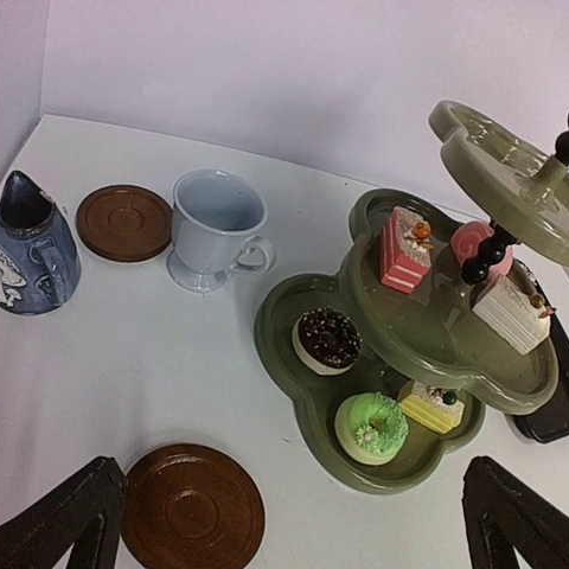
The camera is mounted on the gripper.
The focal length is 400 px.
Operator: A scan reads the image's pixels row by row starting from the bottom. Which does it reach first, the white mug or the green doughnut?
(A) the green doughnut
(B) the white mug
Robot: A
Operator: For a person facing the camera, which one is on their right, the green doughnut or the white mug?
(A) the green doughnut
(B) the white mug
Robot: B
Operator: To put the green doughnut at the image centre by turning the camera, should the camera turn left or right?
(A) left
(B) right
Robot: B
Operator: Would a line sliding down from the top of the photo reach the white mug before the green doughnut?
(A) yes
(B) no
Robot: A
Operator: Suppose a grasp at the current spot misses the white mug. Seen from the camera, which side of the white mug did the empty grasp land on, left or right?
(A) left
(B) right
Robot: B
